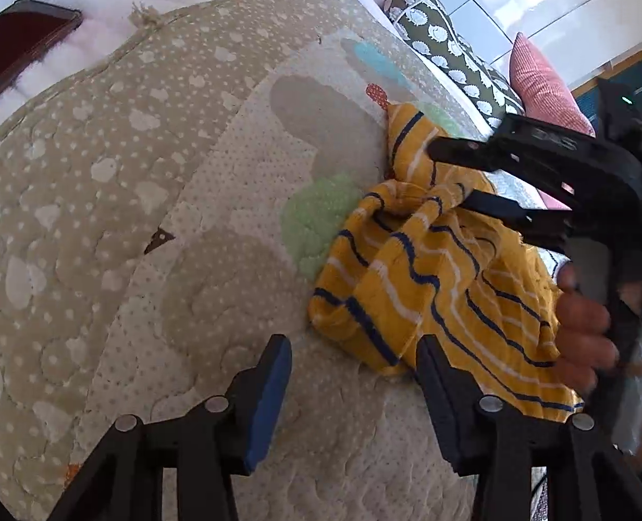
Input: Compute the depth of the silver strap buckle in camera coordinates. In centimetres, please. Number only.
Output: not in view
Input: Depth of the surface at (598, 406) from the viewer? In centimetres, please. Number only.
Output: 10.4
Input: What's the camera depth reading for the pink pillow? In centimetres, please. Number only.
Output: 50.5
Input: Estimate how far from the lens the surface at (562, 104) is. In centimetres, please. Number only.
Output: 45.8
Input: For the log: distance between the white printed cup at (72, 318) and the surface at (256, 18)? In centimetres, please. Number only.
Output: not in this picture
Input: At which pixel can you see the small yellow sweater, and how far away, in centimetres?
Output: (440, 273), 15.7 centimetres
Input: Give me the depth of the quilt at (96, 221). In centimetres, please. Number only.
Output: 10.3
